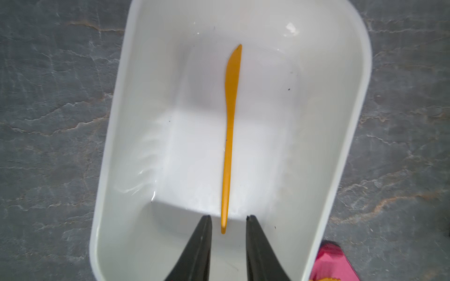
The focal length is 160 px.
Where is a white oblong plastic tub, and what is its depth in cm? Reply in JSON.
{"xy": [126, 122], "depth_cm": 11.4}
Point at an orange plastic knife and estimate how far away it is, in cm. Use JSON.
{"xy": [228, 136], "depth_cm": 17.1}
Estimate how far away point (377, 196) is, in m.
0.186
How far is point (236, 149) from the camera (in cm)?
17.3
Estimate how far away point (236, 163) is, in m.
0.174
